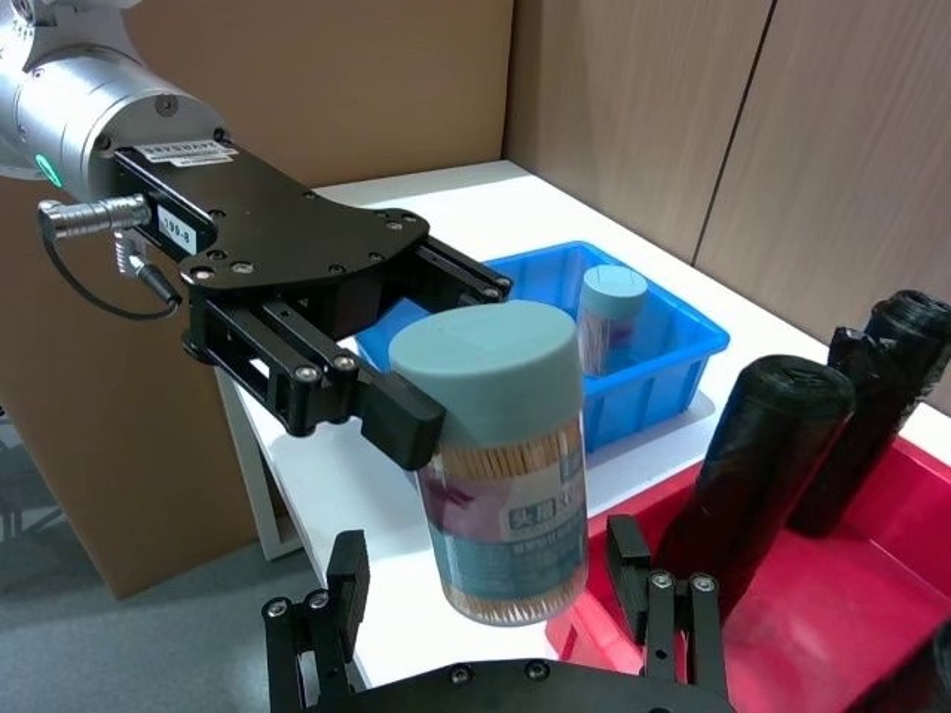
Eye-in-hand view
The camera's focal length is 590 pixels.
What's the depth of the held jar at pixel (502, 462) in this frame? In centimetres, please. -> 13.9 centimetres
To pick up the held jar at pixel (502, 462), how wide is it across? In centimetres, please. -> 4.3 centimetres
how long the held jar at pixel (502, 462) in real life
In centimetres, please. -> 9.0 centimetres
